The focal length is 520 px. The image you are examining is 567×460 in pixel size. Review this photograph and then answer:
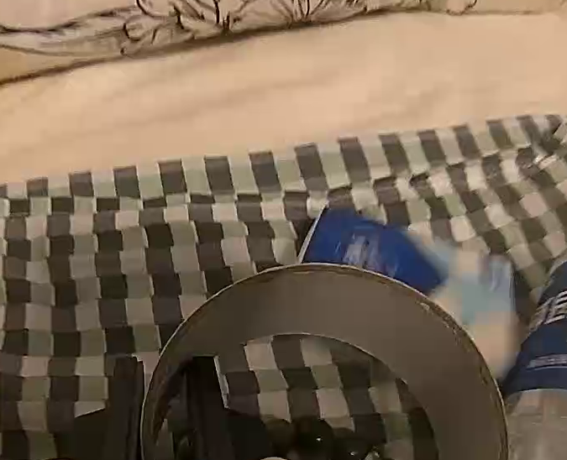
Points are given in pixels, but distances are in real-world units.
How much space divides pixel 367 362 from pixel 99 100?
0.575ft

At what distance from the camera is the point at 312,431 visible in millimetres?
149

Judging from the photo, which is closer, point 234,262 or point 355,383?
point 355,383

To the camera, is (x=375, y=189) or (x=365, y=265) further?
(x=375, y=189)

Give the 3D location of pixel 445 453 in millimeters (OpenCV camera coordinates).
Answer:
(52, 65, 142)

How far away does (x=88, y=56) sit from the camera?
242 mm

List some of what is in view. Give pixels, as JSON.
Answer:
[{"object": "tape roll", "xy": [348, 306]}]

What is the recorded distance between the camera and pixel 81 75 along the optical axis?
0.25 meters

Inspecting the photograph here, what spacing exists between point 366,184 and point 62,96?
155mm

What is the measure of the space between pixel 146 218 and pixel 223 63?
0.366 ft

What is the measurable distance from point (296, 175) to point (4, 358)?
0.13 metres

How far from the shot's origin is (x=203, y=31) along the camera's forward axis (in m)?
0.26

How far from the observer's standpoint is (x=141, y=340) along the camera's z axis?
164 millimetres

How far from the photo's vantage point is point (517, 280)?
0.18m

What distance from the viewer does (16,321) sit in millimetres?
161

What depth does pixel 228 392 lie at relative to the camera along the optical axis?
15.4cm

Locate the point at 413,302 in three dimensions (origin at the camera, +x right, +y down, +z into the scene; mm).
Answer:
(38, 20, 144)

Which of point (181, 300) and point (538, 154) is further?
point (538, 154)
